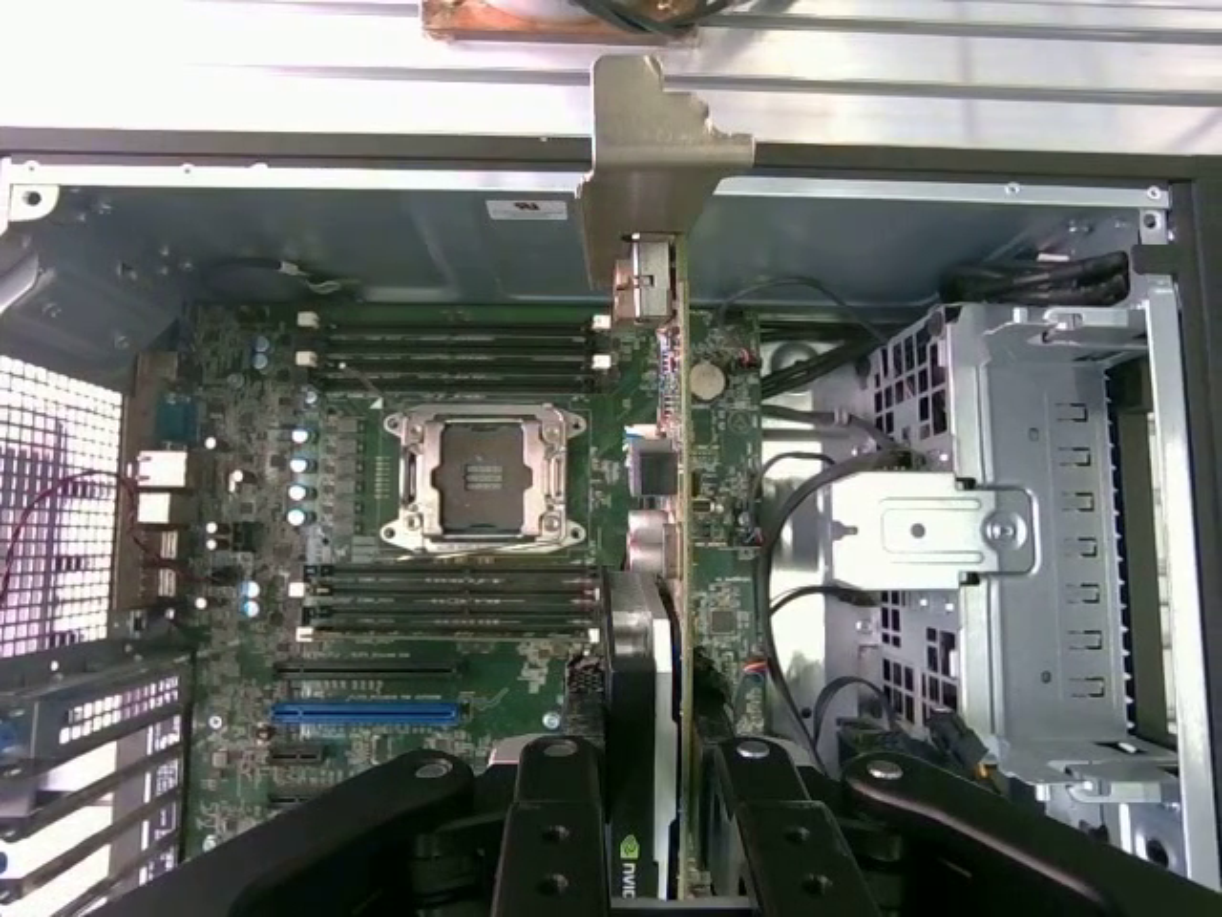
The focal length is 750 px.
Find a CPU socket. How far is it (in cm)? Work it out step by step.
Pixel: (485, 467)
Edges: (401, 478), (566, 478)
Apparent span = 566 - 401 = 165 px
Physical span ≈ 8.3 cm
Depth = focal length · physical span / apparent span = 750 · 8.3 / 165 = 37.7 cm
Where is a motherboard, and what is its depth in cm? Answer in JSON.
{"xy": [422, 482], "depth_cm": 37.8}
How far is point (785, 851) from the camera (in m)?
0.080
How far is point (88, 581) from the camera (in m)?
0.323
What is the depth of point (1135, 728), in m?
0.307
